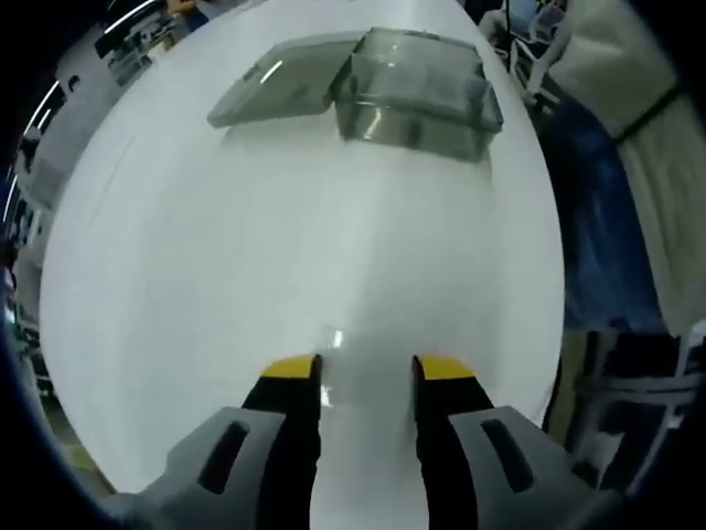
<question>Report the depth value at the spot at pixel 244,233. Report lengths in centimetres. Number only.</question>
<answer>15</answer>
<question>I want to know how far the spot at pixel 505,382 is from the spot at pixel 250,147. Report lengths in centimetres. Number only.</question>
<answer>26</answer>
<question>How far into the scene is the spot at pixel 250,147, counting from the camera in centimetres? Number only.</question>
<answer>17</answer>
